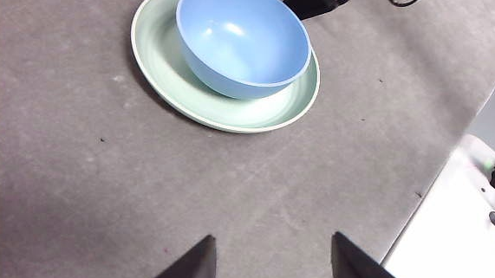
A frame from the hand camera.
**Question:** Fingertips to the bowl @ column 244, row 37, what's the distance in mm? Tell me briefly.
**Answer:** About 361 mm.

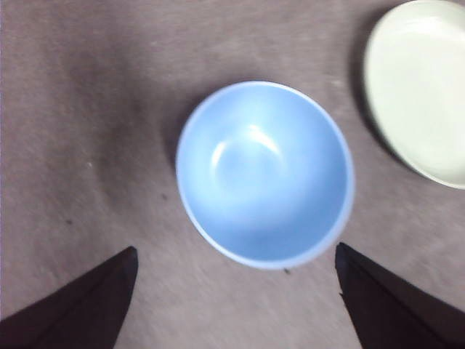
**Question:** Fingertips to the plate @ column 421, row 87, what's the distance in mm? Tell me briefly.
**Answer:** About 325 mm.

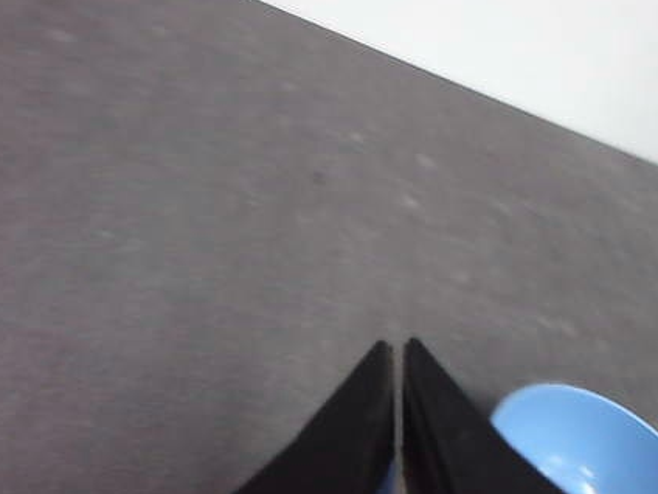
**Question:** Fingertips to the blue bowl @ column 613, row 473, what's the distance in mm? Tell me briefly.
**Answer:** About 302 mm.

